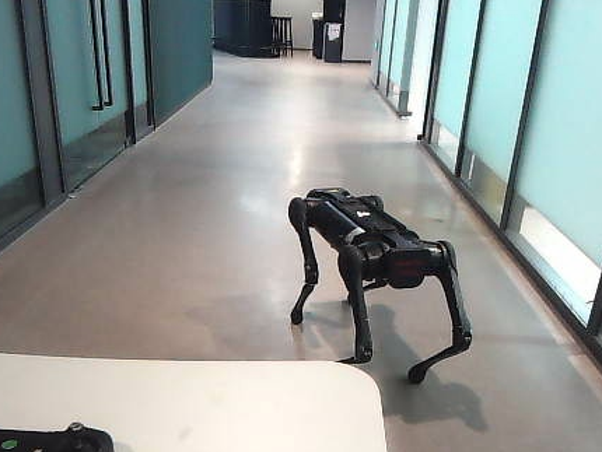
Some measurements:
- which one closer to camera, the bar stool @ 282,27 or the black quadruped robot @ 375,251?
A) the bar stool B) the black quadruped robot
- B
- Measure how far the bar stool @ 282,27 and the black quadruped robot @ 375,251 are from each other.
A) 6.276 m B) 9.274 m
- A
